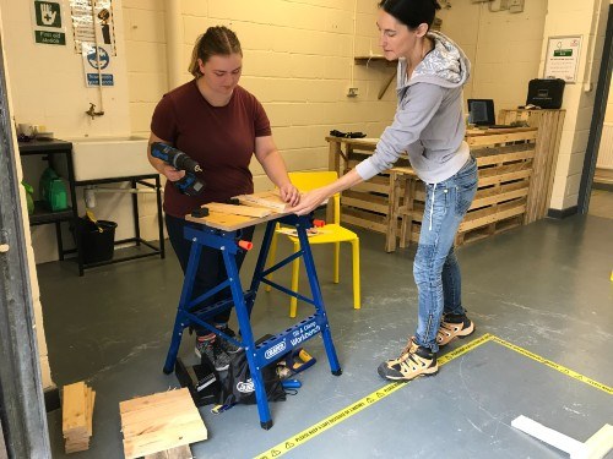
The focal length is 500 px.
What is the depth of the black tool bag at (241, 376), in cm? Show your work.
Edges: (221, 392), (286, 392)
Physical span ≈ 26.6 cm
Span in pixels = 286 − 221 = 65 px
Distance from the camera = focal length × physical span / span in pixels = 500 × 26.6 / 65 = 204.6 cm
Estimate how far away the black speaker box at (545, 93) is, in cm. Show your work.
Edges: (527, 93), (563, 93)
Physical span ≈ 35.6 cm
Span in pixels = 563 − 527 = 36 px
Distance from the camera = focal length × physical span / span in pixels = 500 × 35.6 / 36 = 494.4 cm
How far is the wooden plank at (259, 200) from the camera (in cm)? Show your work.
Edges: (236, 196), (288, 208)
Physical span ≈ 21.7 cm
Span in pixels = √((288 − 236)² + (208 − 196)²) = 53 px
Distance from the camera = focal length × physical span / span in pixels = 500 × 21.7 / 53 = 204.7 cm
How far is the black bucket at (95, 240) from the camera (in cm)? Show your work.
Edges: (85, 215), (85, 265)
Physical span ≈ 35.4 cm
Span in pixels = 265 − 215 = 50 px
Distance from the camera = focal length × physical span / span in pixels = 500 × 35.4 / 50 = 354.0 cm
